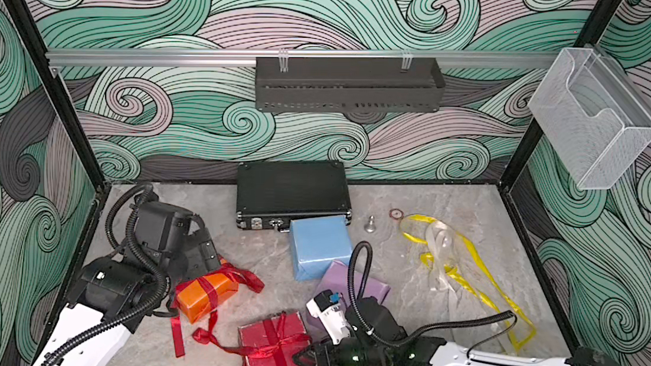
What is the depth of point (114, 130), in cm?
118.4
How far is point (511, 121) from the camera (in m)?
1.134
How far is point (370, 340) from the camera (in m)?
0.663
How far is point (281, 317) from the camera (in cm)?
88.2
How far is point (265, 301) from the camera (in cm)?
98.8
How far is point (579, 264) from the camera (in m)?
0.988
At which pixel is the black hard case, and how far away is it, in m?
(280, 193), 1.161 m
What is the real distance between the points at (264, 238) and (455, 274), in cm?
47.8
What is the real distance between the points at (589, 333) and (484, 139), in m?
0.539
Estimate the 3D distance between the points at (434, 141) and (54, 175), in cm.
99.1
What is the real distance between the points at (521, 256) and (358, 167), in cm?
48.3
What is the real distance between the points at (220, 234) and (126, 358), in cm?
37.2
